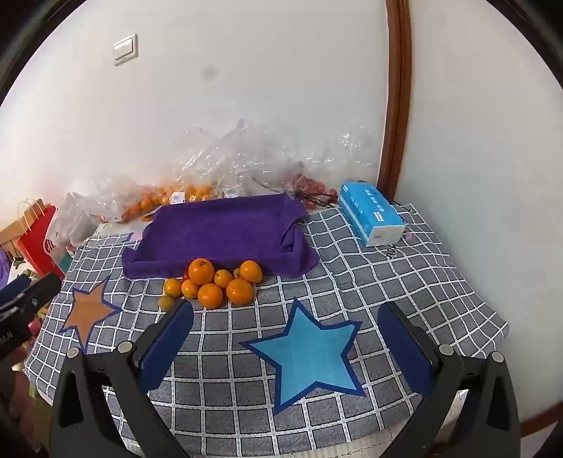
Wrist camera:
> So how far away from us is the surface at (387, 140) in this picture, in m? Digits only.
0.584
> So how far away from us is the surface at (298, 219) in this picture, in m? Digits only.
0.449
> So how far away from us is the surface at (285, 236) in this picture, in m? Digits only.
0.417
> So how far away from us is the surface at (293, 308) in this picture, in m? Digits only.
0.319
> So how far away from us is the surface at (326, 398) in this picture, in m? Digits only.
0.212
